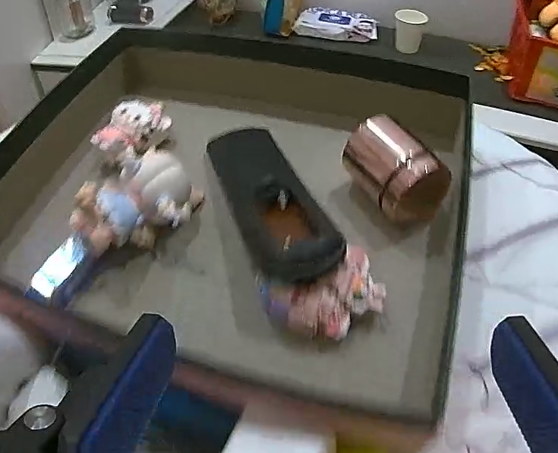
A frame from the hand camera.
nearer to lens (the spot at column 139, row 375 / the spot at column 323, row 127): spot at column 139, row 375
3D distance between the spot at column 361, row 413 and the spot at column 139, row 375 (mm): 95
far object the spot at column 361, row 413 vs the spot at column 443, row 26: spot at column 443, row 26
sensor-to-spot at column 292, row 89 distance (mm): 334
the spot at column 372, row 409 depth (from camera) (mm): 155
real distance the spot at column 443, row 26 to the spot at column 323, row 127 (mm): 895
